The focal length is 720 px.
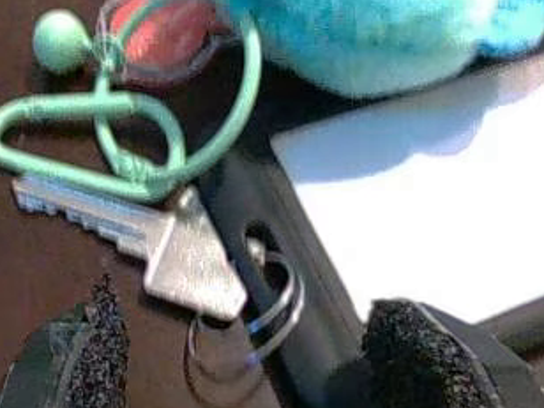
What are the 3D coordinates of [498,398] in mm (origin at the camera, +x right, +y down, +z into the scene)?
(25, 22, 82)

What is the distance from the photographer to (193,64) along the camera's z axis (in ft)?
0.484

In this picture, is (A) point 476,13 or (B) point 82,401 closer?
(B) point 82,401

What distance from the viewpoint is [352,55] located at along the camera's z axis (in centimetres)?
12.8

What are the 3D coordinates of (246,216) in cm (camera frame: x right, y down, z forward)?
(-0.5, 0.2, 13.0)

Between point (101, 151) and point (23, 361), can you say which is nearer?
point (23, 361)

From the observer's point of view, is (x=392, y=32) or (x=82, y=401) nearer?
(x=82, y=401)

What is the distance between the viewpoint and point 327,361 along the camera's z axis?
0.117 meters

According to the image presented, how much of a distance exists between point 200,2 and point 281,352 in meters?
0.070

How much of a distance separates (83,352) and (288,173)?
2.35 inches

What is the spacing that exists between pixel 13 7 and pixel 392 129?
0.291 ft

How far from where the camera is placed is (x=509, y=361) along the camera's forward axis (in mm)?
88

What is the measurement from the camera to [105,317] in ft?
0.312

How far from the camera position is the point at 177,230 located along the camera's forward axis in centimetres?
13.0

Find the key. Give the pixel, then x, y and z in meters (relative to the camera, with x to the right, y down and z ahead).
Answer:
(136, 226), at (-0.025, 0.004, 0.130)

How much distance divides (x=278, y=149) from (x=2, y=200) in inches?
2.12

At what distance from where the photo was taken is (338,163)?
13.7 cm

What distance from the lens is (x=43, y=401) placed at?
0.077m
